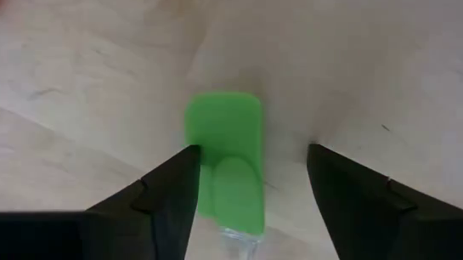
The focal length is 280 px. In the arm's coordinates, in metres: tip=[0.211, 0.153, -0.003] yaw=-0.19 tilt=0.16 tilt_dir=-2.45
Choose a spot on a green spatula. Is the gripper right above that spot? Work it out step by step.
Green spatula: at (227, 158)
Going straight down, the gripper lands at: (253, 154)
Gap right in the image ≈ -0.010 m
Gap up in the image ≈ 0.002 m
Image right, in the arm's axes = (cos(yaw), sin(yaw)) = (cos(-0.19), sin(-0.19)) = (0.982, -0.189)
Image up, in the arm's axes = (-sin(yaw), cos(yaw)) = (0.189, 0.982)
Move = gap right * image right + gap up * image up = -0.010 * (0.982, -0.189) + 0.002 * (0.189, 0.982) = (-0.009, 0.004) m
New position = tip + move = (0.211, 0.153) + (-0.009, 0.004) = (0.202, 0.157) m
Length of the move = sqrt((-0.009)^2 + 0.004^2) = 0.010 m
Lined up (within 0.02 m)? 0.010 < 0.02, so yes
